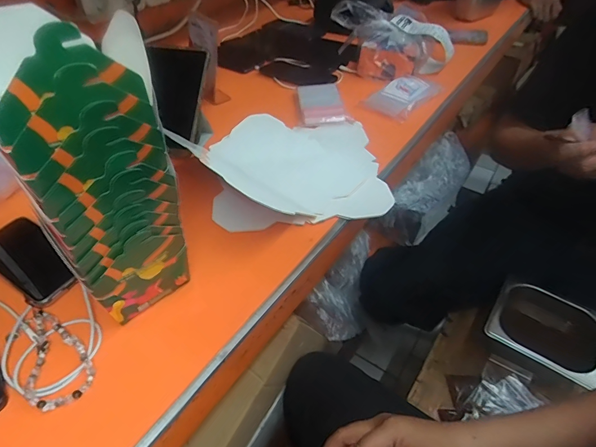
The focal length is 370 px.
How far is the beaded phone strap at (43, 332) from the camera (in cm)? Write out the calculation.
Endpoints: (43, 309), (43, 411)
Actual span ≈ 10.2 cm
Apparent span = 411 − 309 = 102 px
Depth = focal length × actual span ÷ apparent span = 370 × 10.2 ÷ 102 = 37.0 cm
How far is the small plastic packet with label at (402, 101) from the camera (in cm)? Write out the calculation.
Endpoints: (364, 104), (440, 87)
Actual span ≈ 14.5 cm
Apparent span = √((440 − 364)² + (104 − 87)²) = 78 px
Depth = focal length × actual span ÷ apparent span = 370 × 14.5 ÷ 78 = 68.8 cm
